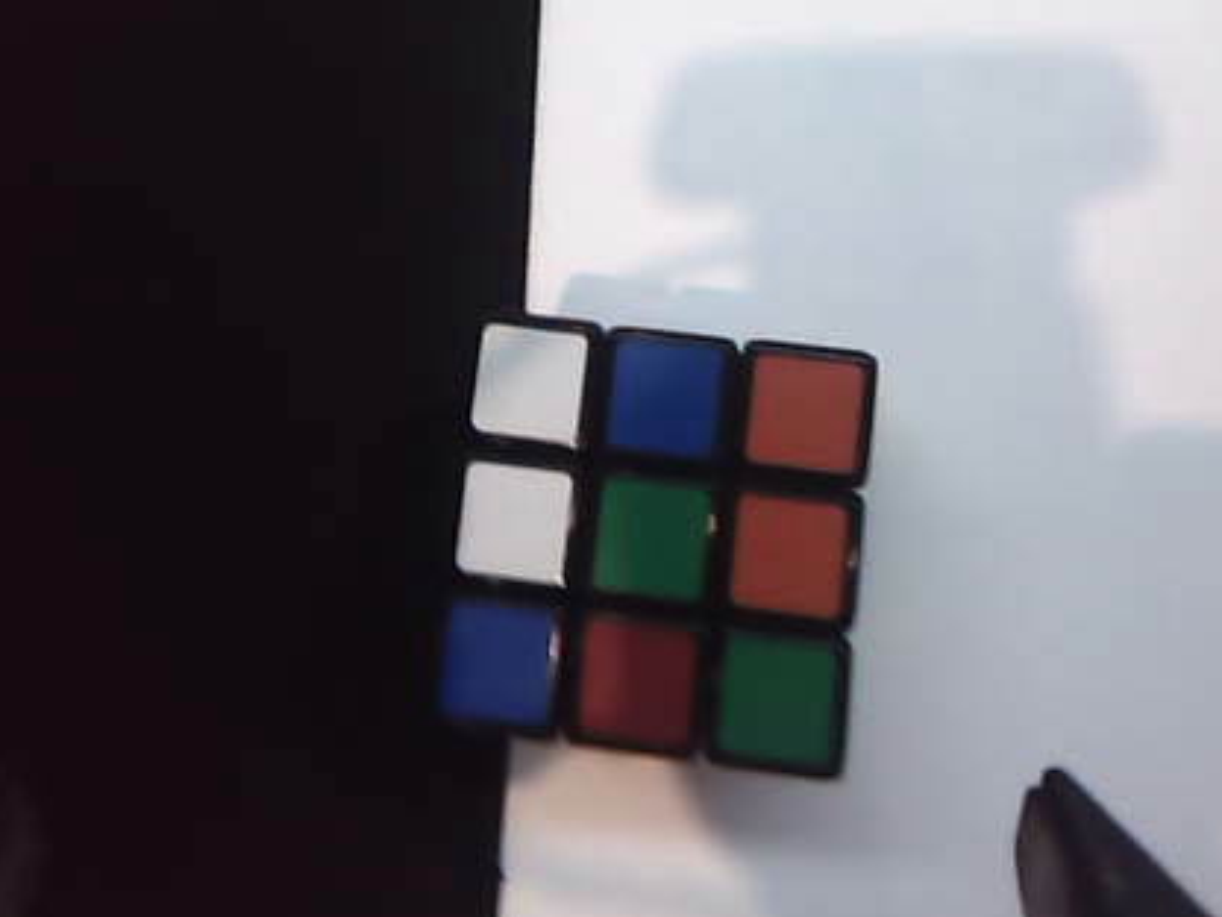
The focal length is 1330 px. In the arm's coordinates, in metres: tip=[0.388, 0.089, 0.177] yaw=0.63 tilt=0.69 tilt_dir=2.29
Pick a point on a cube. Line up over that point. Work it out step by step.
Cube: pixel (659, 542)
Going straight down, the gripper lands at: (642, 663)
Gap right in the image ≈ 0.002 m
Gap up in the image ≈ 0.016 m
Image right, in the arm's axes = (cos(yaw), sin(yaw)) = (cos(0.63), sin(0.63)) = (0.808, 0.589)
Image up, in the arm's axes = (-sin(yaw), cos(yaw)) = (-0.589, 0.808)
Move = gap right × image right + gap up × image up = 0.002 × (0.808, 0.589) + 0.016 × (-0.589, 0.808) = (-0.008, 0.014) m
Target = tip + move = (0.388, 0.089) + (-0.008, 0.014) = (0.380, 0.103) m
Distance to move = √((-0.008)² + 0.014²) = 0.016 m
Already lined up (within 0.02 m)? 0.016 < 0.02, so yes
